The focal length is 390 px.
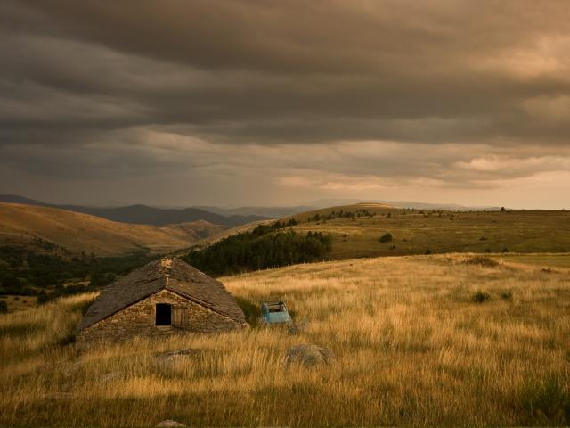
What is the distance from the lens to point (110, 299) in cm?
2325

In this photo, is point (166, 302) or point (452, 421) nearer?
point (452, 421)

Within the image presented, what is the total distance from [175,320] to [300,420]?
15554 millimetres

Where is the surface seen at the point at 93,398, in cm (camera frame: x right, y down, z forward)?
(-335, 321, 680)

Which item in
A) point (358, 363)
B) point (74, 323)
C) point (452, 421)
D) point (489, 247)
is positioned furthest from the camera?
point (489, 247)

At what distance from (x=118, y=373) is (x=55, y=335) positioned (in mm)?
15105

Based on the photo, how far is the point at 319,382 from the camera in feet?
24.6

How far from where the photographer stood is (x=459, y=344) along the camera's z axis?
11.1 m

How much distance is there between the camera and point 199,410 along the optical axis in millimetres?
5984

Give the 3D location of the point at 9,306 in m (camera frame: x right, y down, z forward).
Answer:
(-44.70, 14.95, 63.22)

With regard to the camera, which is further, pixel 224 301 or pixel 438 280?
pixel 438 280

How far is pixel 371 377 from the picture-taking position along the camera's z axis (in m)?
7.70

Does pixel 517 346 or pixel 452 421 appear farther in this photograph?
pixel 517 346

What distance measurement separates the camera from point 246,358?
32.1 ft

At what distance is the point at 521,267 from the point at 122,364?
3673 centimetres

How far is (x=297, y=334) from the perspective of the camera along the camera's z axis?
14539mm

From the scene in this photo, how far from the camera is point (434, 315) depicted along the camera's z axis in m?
16.5

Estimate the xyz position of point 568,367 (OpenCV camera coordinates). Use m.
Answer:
(5.94, 3.22, 8.16)

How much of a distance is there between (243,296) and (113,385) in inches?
835

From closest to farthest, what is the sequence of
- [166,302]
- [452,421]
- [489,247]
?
[452,421] < [166,302] < [489,247]

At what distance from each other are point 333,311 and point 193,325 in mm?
7388

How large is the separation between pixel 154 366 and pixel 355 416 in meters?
6.25

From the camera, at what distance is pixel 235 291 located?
31219 mm
